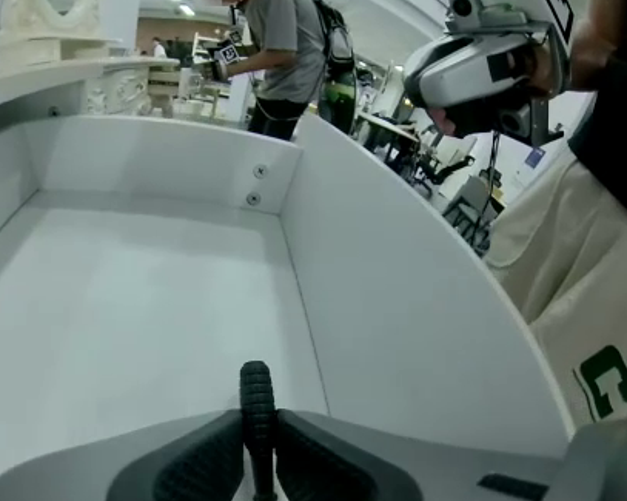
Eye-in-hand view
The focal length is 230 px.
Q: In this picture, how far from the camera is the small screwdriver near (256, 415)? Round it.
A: approximately 9 cm
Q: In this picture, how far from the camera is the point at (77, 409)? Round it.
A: approximately 6 cm
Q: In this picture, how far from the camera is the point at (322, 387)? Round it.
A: approximately 14 cm
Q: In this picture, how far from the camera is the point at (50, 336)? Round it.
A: approximately 7 cm
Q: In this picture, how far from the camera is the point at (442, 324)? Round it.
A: approximately 8 cm
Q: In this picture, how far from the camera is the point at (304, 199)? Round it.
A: approximately 22 cm
